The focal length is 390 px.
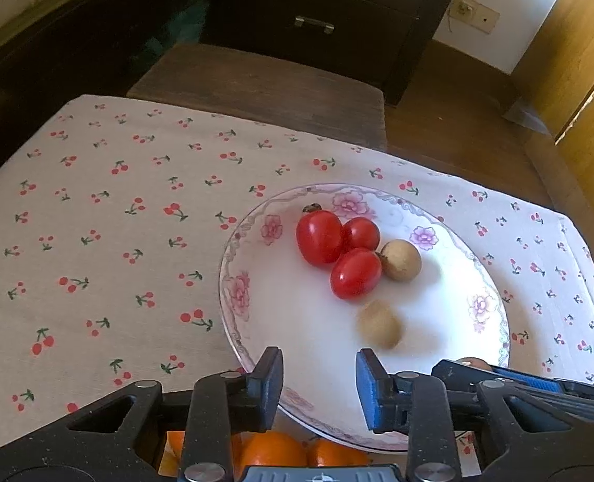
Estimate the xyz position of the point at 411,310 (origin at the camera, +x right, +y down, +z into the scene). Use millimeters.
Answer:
(75, 46, 247)

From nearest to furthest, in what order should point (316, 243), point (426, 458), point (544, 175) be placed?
point (426, 458) < point (316, 243) < point (544, 175)

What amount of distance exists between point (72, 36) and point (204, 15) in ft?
1.66

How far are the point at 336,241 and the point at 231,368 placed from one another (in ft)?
0.32

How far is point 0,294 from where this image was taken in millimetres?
185

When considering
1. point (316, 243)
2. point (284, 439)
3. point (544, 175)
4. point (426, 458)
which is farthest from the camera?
point (544, 175)

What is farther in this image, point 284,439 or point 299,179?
point 299,179

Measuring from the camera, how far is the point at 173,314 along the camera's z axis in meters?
0.21

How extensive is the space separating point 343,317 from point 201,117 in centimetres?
22.4

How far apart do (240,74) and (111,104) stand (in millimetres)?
149

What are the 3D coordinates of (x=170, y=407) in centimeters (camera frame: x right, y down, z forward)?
(-3.3, 4.1, 8.9)

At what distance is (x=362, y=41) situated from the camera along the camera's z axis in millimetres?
833

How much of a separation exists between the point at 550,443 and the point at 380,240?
22.3cm

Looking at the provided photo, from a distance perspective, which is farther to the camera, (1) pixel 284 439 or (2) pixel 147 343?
(2) pixel 147 343

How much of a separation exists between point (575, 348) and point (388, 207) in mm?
206

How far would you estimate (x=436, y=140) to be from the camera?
36.67 inches

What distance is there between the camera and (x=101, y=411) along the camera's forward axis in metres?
0.08

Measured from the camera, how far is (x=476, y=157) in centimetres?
94.4

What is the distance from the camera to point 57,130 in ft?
0.96

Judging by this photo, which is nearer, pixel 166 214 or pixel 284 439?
pixel 284 439

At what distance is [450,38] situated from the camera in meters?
1.12

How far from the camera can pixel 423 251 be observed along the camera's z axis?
274 mm

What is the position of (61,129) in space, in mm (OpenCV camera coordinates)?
(-210, -102, 293)
